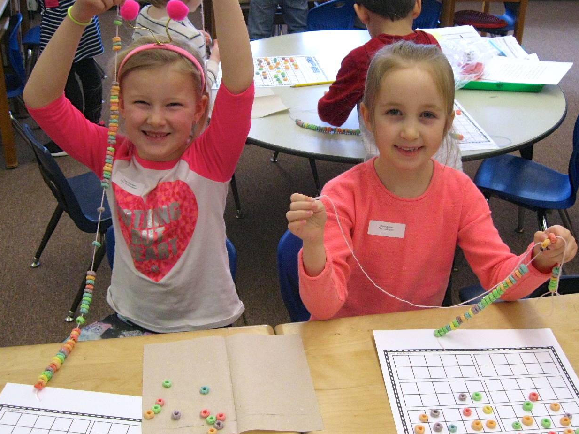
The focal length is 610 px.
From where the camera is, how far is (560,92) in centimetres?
216

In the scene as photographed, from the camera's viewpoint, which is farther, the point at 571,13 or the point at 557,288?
the point at 571,13

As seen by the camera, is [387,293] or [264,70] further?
[264,70]

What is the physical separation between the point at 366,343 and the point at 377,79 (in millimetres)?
546

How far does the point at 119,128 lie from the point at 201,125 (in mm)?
186

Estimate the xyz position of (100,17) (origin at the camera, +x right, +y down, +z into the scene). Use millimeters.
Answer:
(-1589, -1680, 5171)

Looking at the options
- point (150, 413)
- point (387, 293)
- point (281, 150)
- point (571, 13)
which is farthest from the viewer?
point (571, 13)

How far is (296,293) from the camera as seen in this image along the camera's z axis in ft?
4.59

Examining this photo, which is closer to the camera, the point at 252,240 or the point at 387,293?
the point at 387,293

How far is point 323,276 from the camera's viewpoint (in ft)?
3.43

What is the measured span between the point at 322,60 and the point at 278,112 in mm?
538

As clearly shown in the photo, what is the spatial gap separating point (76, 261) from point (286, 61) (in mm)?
1194

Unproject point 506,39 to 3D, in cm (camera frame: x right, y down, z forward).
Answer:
(91, -75, 254)

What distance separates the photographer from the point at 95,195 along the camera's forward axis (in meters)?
2.16

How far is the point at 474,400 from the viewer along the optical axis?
3.00ft

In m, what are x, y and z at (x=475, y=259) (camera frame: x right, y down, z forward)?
(0.39, 0.09, 1.26)

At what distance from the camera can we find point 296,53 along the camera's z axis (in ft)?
8.34

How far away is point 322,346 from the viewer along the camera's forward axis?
100 cm

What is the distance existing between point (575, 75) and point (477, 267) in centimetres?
373

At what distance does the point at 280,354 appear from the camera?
38.7 inches

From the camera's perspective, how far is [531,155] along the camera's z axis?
8.26 feet

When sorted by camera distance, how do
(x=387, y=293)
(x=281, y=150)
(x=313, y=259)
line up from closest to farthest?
(x=313, y=259) < (x=387, y=293) < (x=281, y=150)

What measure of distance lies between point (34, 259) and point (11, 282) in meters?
0.13
